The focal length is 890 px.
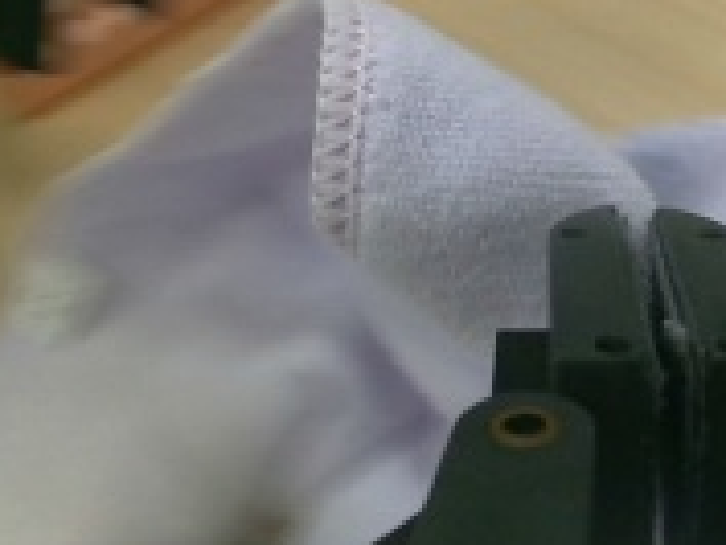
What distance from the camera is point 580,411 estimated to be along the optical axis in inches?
2.71

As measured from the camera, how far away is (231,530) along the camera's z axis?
0.224m

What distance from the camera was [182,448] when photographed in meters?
0.236

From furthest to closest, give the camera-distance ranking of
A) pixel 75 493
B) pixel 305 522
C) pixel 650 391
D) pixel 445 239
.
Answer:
pixel 75 493 > pixel 305 522 > pixel 445 239 > pixel 650 391

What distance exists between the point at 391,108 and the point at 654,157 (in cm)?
12.6

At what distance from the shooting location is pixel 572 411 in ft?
0.226

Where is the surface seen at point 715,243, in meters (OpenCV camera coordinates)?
(0.039, -0.003, 0.093)

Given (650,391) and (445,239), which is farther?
(445,239)

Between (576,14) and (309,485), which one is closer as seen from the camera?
(309,485)

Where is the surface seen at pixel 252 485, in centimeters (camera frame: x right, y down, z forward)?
(-2.5, 5.0, 22.4)

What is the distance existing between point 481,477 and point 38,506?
21.6 cm

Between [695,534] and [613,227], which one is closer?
[695,534]

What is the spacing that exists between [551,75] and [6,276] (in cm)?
20.3

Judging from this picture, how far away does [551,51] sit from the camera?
0.315 m

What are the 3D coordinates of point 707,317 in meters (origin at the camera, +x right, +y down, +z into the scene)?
(0.032, 0.004, 0.078)

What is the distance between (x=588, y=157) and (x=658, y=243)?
34 mm

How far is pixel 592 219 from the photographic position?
0.106m

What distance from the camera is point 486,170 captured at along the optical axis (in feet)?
0.425

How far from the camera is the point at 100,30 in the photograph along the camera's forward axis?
405 millimetres

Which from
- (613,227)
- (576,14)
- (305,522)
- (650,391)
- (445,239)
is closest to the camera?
(650,391)

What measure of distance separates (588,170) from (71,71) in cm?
32.8

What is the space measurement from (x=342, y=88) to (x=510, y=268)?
3.7 centimetres

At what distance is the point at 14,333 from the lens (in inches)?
11.80
